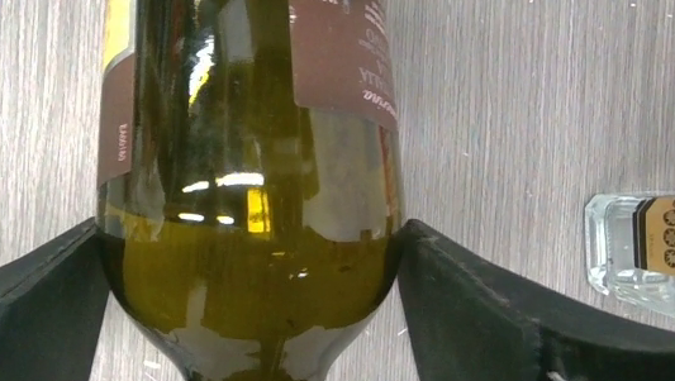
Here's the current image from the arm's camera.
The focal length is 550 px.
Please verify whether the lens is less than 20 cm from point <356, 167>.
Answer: yes
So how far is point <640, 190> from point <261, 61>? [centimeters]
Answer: 33.6 cm
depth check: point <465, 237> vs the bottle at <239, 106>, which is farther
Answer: point <465, 237>
